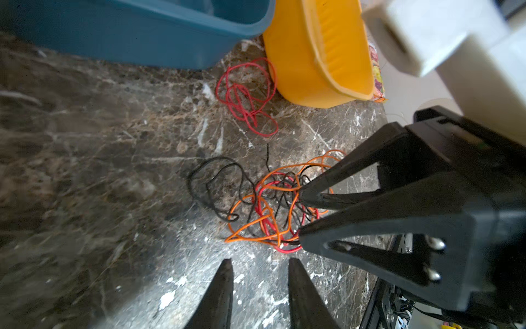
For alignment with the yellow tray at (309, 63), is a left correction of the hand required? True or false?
false
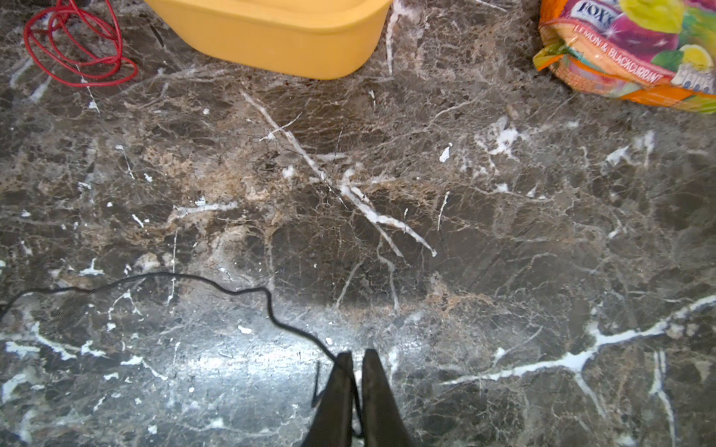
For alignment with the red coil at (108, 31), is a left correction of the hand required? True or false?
true
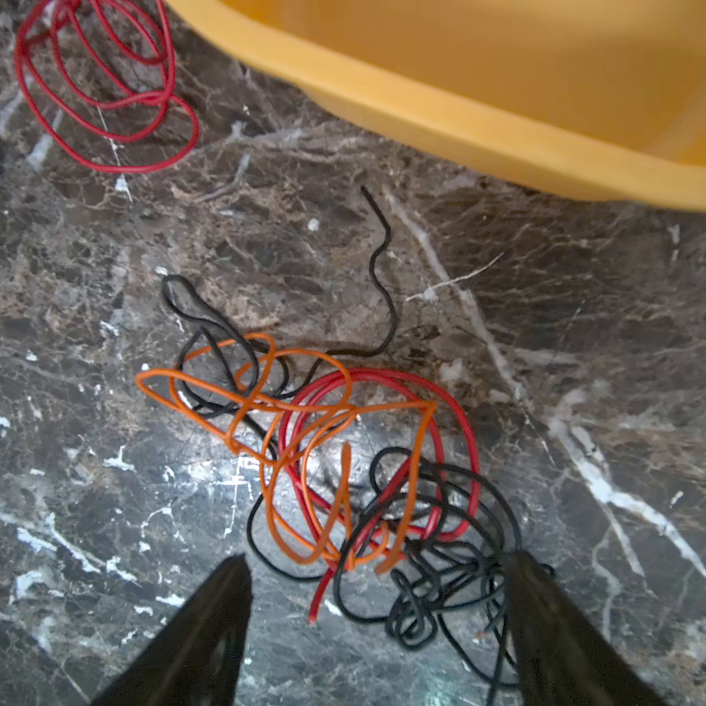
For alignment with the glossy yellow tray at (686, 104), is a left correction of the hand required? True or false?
false
